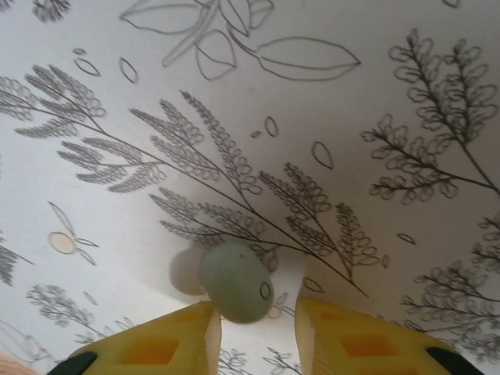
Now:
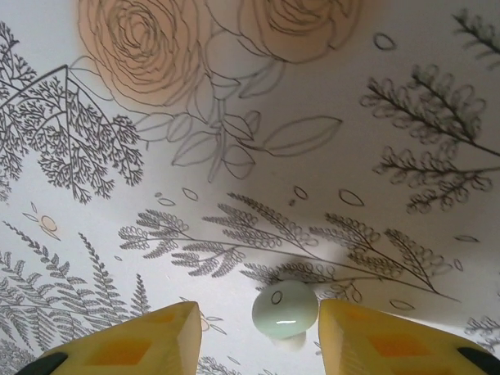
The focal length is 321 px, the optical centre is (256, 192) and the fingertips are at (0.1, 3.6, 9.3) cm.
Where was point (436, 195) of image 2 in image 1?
[405, 185]
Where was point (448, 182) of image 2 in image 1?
[422, 176]
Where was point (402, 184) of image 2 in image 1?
[380, 161]
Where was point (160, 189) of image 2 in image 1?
[86, 45]
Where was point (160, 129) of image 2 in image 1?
out of view
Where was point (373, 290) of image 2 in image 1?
[293, 262]
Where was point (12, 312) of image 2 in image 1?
out of view
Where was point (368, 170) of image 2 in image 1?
[356, 132]
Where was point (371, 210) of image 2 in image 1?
[337, 176]
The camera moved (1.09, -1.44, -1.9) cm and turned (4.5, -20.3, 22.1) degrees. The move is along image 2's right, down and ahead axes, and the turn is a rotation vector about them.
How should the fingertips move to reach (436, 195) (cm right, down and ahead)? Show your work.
Match in image 1: (405, 185)
Lens distortion: small
Without the rotation = (405, 185) rotated by (-4.5, 20.3, -22.1) degrees = (560, 115)
Shift in x = 560 - 436 = 124 px
Pixels from centre = 560 - 256 = 304 px
Depth = (focal length × move right - pixels from centre × move ahead) / shift = (321 × 1.09 - 304 × (-1.9)) / 124 = (349.89 - (-577.6)) / 124 = 927.49 / 124 = 7.5 cm
Right of the camera = (x - centre x) × depth / focal length = (436 - 256) × 7.5 / 321 = 4.2 cm
Down from the camera = (y - centre y) × depth / focal length = (195 - 192) × 7.5 / 321 = 0.1 cm
Offset = (right, down, depth) - fingertips = (4.2, 0.1, 7.5) - (0.1, 3.6, 9.3) = (4.1, -3.5, -1.8) cm
Is that point where the fingertips would close? no
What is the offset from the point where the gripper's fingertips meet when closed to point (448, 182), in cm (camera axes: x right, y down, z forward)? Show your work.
Match in image 1: (422, 176)
Lens distortion: small
Without the rotation = (422, 176) rotated by (-4.5, 20.3, -22.1) degrees = (580, 95)
Shift in x = 580 - 448 = 132 px
Pixels from centre = 580 - 256 = 324 px
Depth = (focal length × move right - pixels from centre × move ahead) / shift = (321 × 1.09 - 324 × (-1.9)) / 132 = (349.89 - (-615.6)) / 132 = 965.49 / 132 = 7.3 cm
Right of the camera = (x - centre x) × depth / focal length = (448 - 256) × 7.3 / 321 = 4.4 cm
Down from the camera = (y - centre y) × depth / focal length = (182 - 192) × 7.3 / 321 = -0.2 cm
Offset = (right, down, depth) - fingertips = (4.4, -0.2, 7.3) - (0.1, 3.6, 9.3) = (4.3, -3.8, -2.0) cm
Is that point where the fingertips would close? no
